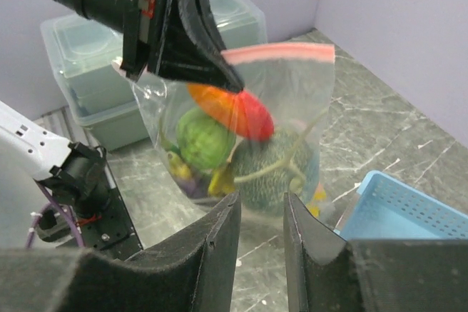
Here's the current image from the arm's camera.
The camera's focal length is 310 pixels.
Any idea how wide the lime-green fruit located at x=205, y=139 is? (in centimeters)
6.6 centimeters

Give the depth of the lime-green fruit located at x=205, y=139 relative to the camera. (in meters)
0.338 meters

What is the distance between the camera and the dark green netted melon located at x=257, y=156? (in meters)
0.352 meters

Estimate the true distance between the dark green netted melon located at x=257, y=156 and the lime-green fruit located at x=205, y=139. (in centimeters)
6.0 centimeters

